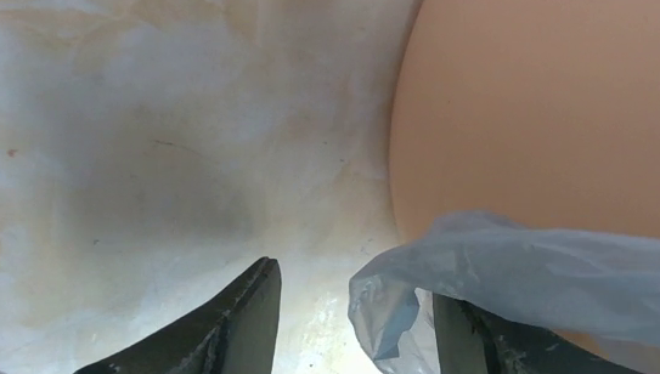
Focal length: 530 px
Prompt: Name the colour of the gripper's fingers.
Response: The gripper's fingers are black or dark grey.

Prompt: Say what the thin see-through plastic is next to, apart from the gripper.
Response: the big tan object with a curved edge

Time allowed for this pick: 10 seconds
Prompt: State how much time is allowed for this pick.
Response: The time allowed for this pick is 10 seconds.

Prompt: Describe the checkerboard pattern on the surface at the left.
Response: it isn't checkered; it's mottled

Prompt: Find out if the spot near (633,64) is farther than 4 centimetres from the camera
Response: yes

